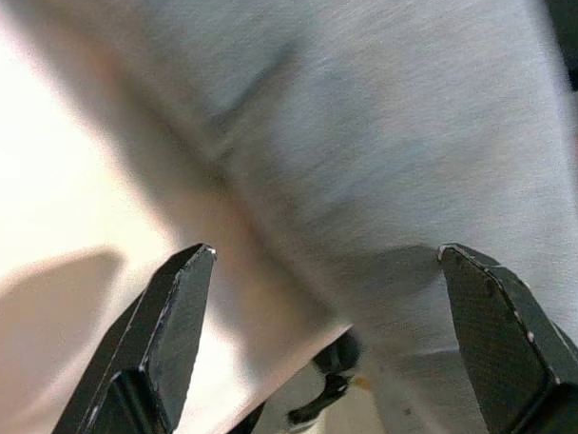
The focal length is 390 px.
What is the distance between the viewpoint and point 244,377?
16.9 cm

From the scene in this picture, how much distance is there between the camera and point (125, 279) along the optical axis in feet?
0.446

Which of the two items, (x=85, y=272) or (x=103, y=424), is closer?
(x=103, y=424)

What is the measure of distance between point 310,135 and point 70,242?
0.086 m

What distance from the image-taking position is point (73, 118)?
0.139 m

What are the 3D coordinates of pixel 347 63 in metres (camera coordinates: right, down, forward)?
(0.014, -0.037, 0.092)

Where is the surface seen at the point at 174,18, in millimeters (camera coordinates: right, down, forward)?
(-27, -48, 92)

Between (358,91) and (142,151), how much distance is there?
0.312ft

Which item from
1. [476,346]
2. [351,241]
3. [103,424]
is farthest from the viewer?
[351,241]

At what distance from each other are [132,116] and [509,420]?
15.3 cm

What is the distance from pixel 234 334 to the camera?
167 millimetres

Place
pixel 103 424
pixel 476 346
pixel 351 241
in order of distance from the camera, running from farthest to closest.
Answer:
pixel 351 241, pixel 476 346, pixel 103 424

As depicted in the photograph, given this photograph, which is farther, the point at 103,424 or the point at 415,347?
the point at 415,347

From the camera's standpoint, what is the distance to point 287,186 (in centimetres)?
11.3

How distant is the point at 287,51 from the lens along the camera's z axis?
9.2 cm

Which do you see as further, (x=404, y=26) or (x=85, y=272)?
(x=85, y=272)

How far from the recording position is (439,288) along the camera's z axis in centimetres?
10.8

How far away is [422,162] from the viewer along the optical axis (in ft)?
0.327

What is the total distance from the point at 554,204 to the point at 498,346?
5.6 cm

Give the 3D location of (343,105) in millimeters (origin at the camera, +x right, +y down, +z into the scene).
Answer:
(14, -28, 98)

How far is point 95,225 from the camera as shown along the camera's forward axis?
135mm

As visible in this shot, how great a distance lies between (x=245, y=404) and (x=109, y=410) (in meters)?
0.116
